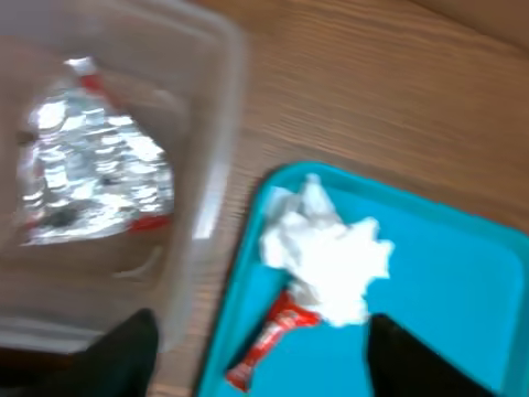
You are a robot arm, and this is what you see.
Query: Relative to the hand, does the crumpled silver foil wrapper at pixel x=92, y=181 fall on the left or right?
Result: left
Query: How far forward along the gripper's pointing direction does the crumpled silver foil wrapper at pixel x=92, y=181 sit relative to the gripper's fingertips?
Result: 154 millimeters
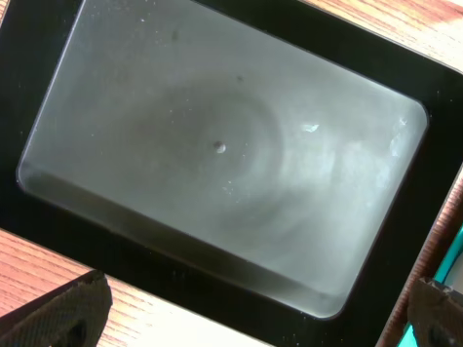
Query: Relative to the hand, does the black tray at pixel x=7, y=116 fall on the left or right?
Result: left
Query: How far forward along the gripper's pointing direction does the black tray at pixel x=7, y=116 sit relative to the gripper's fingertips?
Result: 128 millimeters
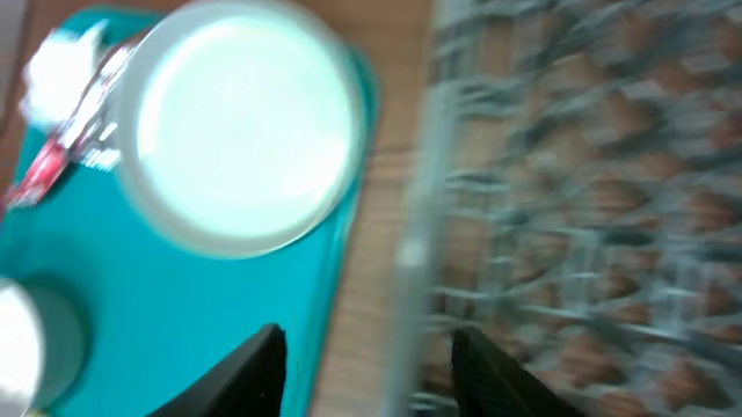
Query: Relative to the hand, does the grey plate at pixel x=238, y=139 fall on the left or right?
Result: left
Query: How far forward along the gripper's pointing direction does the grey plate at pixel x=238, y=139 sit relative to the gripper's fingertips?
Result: 216 millimeters
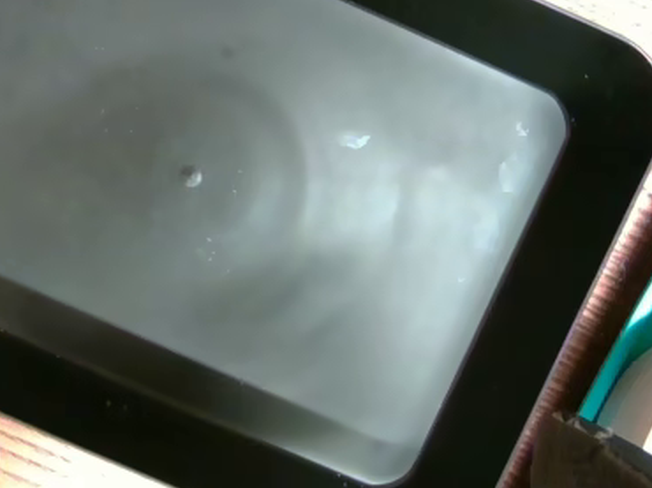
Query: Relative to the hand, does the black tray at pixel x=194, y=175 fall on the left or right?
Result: left
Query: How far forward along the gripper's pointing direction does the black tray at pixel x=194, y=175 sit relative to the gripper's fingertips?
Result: 137 millimeters
